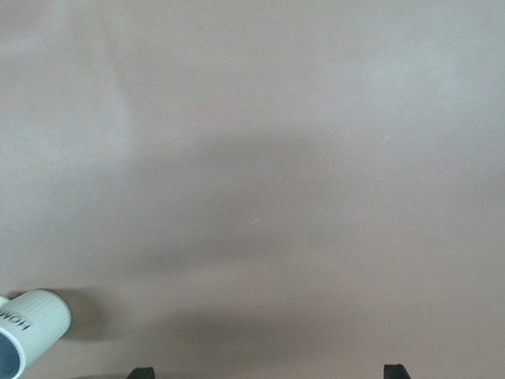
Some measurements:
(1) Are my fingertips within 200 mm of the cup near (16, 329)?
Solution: no
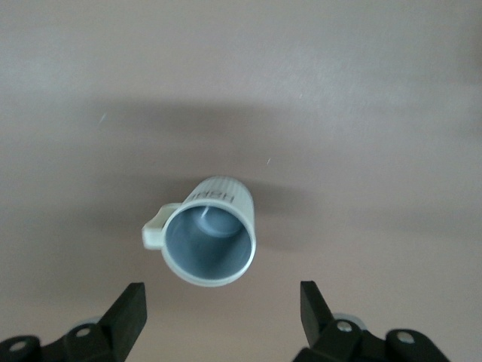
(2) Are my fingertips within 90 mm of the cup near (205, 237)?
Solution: no
